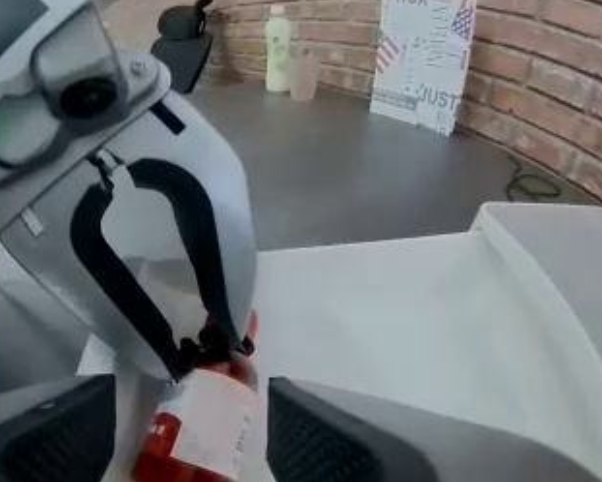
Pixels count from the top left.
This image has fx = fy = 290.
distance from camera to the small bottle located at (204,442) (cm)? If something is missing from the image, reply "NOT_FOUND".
Approximately 10.9 cm.
